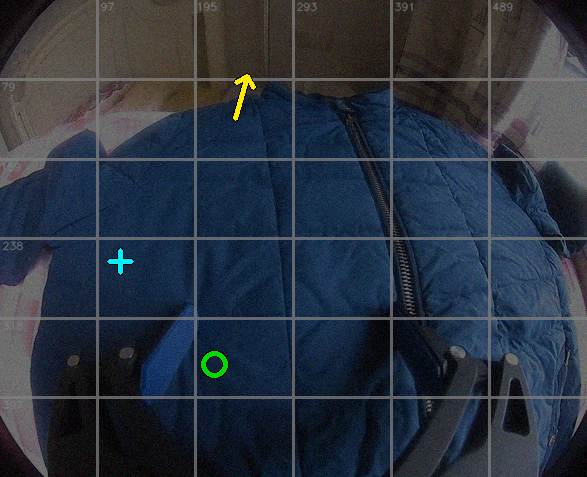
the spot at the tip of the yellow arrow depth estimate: 0.753 m
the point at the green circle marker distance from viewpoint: 0.086 m
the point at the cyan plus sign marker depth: 0.113 m
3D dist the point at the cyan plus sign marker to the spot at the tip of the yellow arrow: 0.956 m
